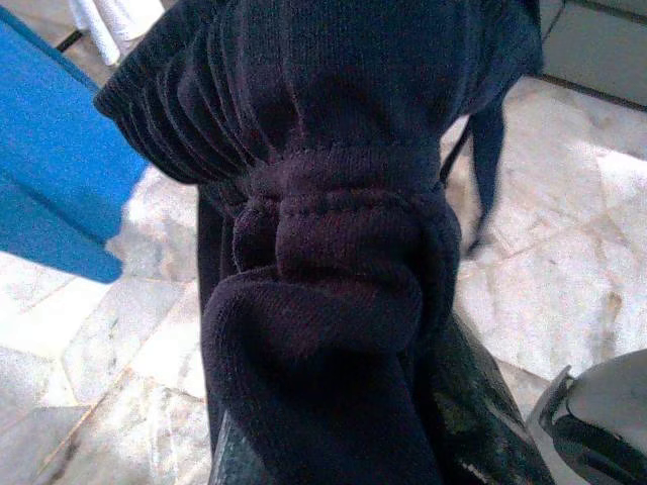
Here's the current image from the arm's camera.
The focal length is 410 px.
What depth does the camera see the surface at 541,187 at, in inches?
The surface at 541,187 appears at a camera distance of 36.3 in.

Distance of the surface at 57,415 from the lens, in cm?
The camera sees the surface at 57,415 at a depth of 69.3 cm.

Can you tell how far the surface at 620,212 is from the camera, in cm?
The camera is separated from the surface at 620,212 by 89.7 cm.

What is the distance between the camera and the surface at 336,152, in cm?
The z-distance from the camera to the surface at 336,152 is 6.3 cm.

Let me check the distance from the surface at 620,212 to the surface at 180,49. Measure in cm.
From the surface at 620,212 to the surface at 180,49 it is 105.7 cm.

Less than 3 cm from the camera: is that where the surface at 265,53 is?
No

